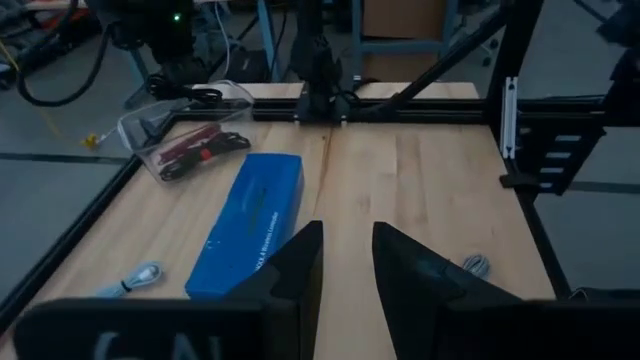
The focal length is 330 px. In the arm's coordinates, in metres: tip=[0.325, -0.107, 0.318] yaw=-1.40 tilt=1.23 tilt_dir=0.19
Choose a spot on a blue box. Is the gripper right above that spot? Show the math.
Blue box: pixel (254, 226)
Going straight down, the gripper lands: below the image
Error right in the image ~ -0.078 m
Error up in the image ~ 0.130 m
Image right, in the arm's axes = (cos(yaw), sin(yaw)) = (cos(-1.40), sin(-1.40)) = (0.170, -0.985)
Image up, in the arm's axes = (-sin(yaw), cos(yaw)) = (0.985, 0.170)
Move = error right * image right + error up * image up = -0.078 * (0.170, -0.985) + 0.130 * (0.985, 0.170) = (0.115, 0.099) m
Target = tip + move = (0.325, -0.107) + (0.115, 0.099) = (0.440, -0.008) m
Length of the move = sqrt(0.115**2 + 0.099**2) = 0.152 m
Lined up (within 0.02 m)? 0.152 >= 0.02, so no
